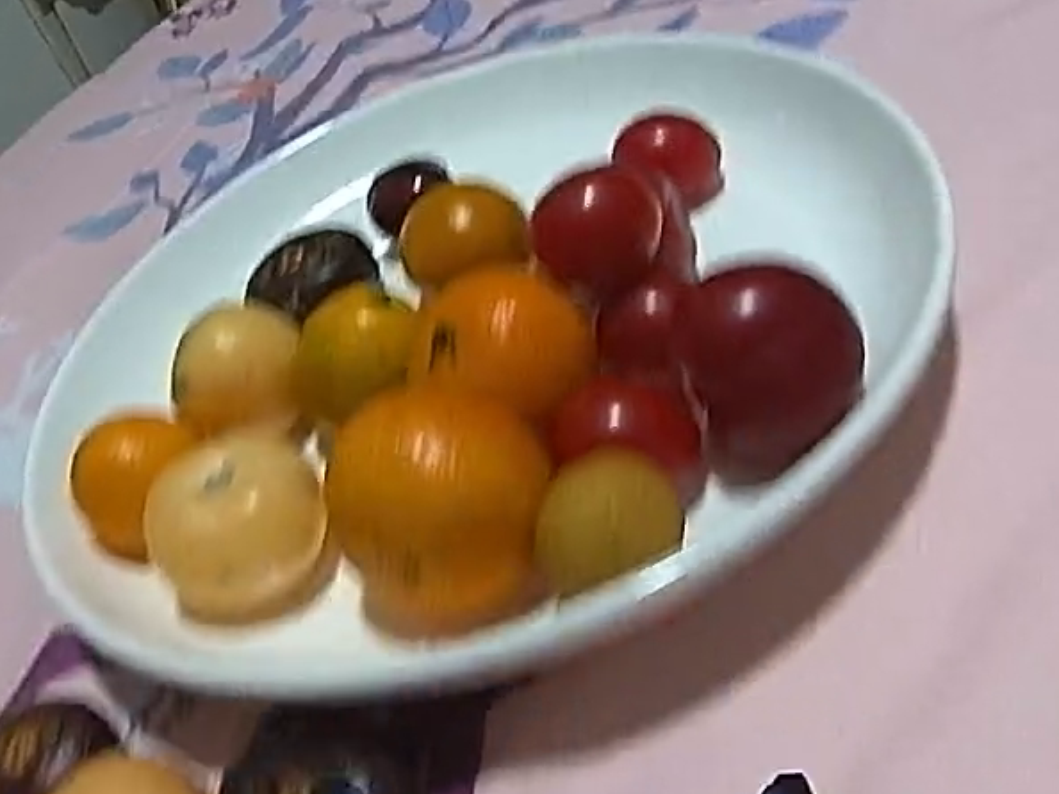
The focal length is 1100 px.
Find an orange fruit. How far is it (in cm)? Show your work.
Location: (494, 330)
Edges: (423, 303), (592, 370)
Span in pixels = sqrt((592 - 423)^2 + (370 - 303)^2) = 182 px
Actual span: about 4.1 cm
Depth = focal length * actual span / span in pixels = 1100 * 4.1 / 182 = 24.8 cm
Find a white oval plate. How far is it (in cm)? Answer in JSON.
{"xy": [831, 177], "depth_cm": 28.6}
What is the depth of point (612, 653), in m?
0.23
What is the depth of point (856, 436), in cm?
19.8
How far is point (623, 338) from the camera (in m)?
0.24
